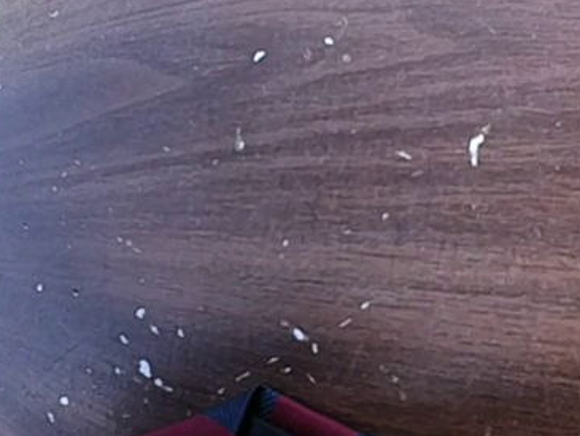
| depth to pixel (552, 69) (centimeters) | 10.1 |
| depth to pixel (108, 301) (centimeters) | 15.4 |
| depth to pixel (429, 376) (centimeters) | 10.1 |
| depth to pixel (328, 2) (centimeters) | 13.6 |
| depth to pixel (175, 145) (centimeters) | 15.3 |
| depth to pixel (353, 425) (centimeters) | 10.7 |
